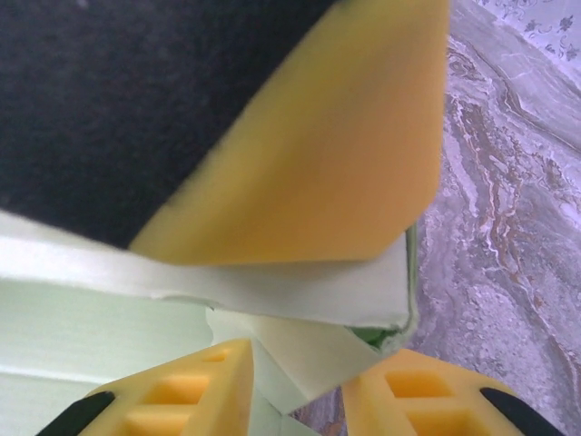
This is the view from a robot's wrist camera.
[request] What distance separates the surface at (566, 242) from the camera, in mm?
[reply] About 212 mm
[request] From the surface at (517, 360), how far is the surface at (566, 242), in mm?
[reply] About 93 mm
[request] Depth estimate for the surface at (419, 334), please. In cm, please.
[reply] About 16 cm
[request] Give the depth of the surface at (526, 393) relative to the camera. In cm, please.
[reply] About 16 cm
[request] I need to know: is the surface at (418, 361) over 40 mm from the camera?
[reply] Yes
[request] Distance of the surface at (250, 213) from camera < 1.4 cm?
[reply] No
